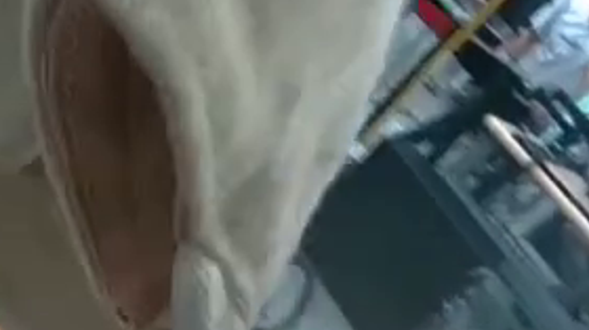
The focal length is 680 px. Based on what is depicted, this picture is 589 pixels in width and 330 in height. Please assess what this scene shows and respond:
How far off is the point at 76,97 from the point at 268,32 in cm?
3.1

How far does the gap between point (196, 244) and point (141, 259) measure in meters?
0.026

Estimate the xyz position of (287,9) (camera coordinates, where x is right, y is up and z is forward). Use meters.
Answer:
(-0.001, 0.024, 0.110)

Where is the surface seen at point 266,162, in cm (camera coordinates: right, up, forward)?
(-0.5, 0.0, 10.7)

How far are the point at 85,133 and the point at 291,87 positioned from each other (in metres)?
0.033

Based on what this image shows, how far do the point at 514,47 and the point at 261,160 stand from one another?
11.192ft

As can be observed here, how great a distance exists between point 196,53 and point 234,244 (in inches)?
1.10

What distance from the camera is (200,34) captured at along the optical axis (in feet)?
0.315

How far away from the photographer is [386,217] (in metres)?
2.713

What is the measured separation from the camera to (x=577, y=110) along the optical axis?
11.351 feet

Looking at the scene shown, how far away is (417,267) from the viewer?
259.8cm

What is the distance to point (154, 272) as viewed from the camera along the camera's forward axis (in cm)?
11.7

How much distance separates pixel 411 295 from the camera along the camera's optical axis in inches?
102.10

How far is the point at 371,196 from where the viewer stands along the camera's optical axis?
9.078 feet

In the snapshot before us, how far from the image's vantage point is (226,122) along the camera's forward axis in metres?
0.099

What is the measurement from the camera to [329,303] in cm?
273.6

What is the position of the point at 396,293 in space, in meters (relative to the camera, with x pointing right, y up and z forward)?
(0.392, -0.500, 2.629)
